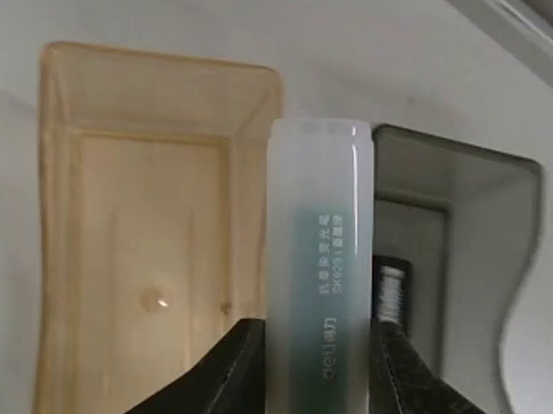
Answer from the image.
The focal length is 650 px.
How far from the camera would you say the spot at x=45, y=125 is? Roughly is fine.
About 27cm.
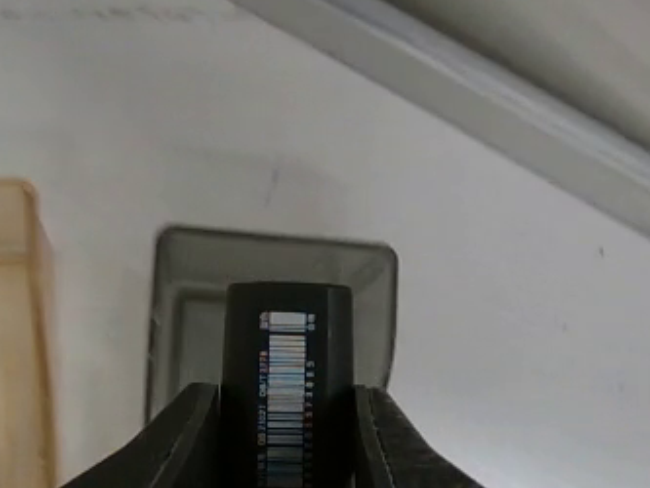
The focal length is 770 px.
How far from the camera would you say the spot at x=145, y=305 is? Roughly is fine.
About 30cm.
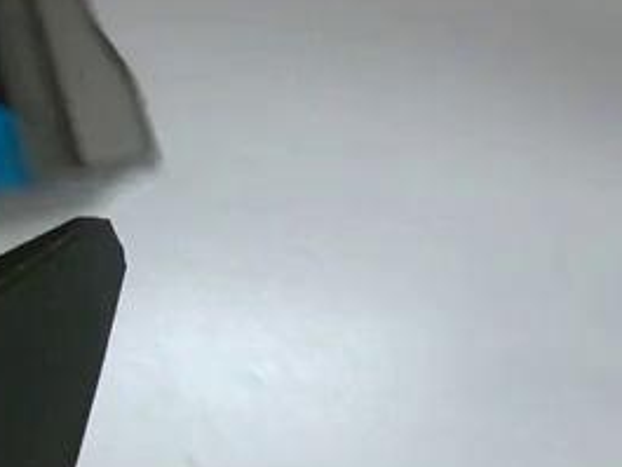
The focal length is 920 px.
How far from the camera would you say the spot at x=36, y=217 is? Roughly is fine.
About 38cm.
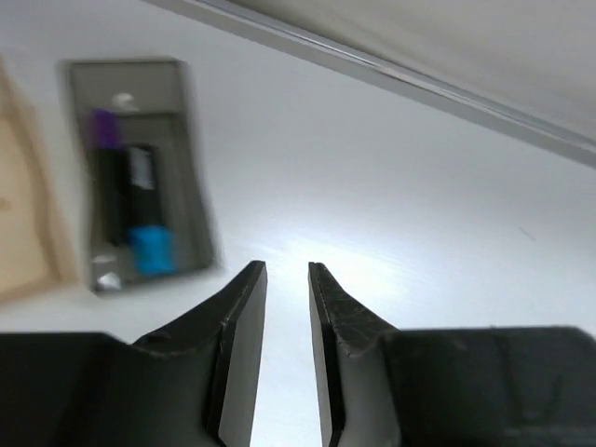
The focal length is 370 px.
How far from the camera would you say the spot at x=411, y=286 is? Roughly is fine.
About 35cm.
